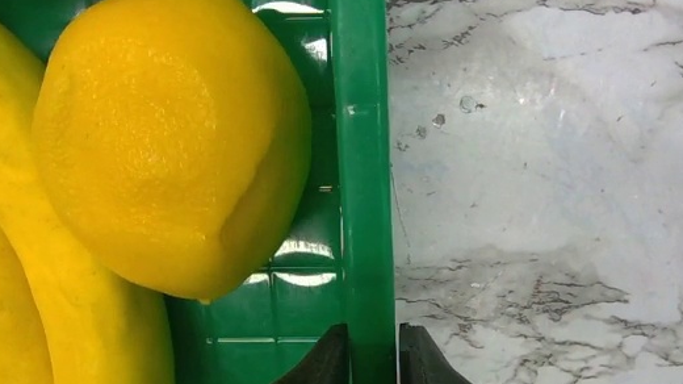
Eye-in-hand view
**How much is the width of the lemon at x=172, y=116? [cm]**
My estimate is 7.0cm.

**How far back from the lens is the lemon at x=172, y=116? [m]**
Its depth is about 0.115m.

